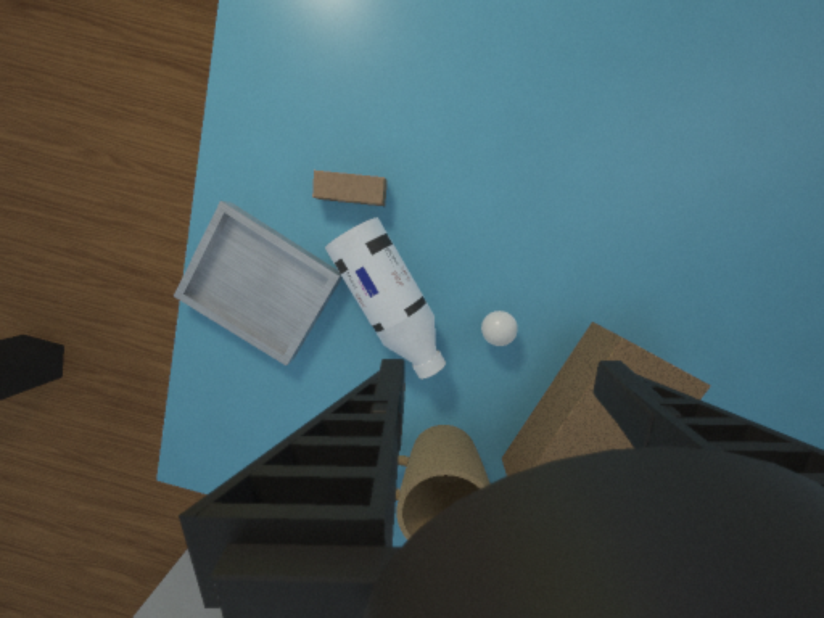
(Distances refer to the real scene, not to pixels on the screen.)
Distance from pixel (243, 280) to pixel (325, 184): 0.13 metres
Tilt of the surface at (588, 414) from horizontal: 0 deg
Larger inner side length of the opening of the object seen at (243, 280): 0.12 metres
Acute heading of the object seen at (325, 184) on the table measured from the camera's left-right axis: 6 deg
